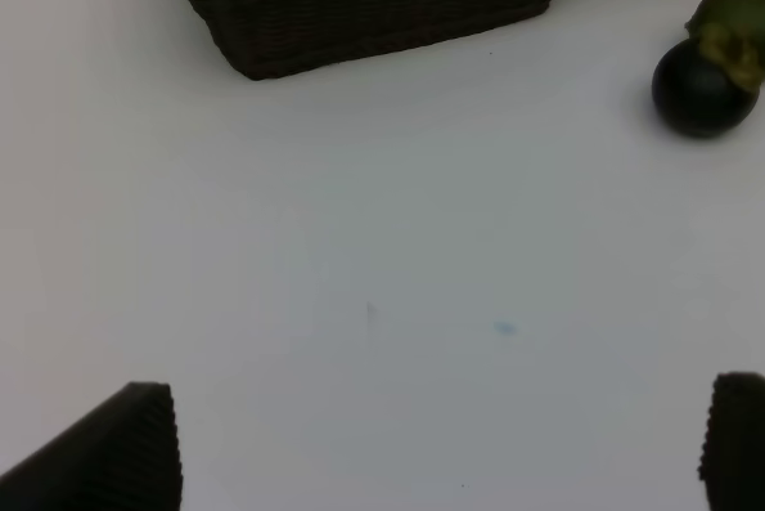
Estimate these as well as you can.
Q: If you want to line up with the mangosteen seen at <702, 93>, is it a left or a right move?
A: Right.
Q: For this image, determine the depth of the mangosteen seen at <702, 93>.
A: 47 centimeters.
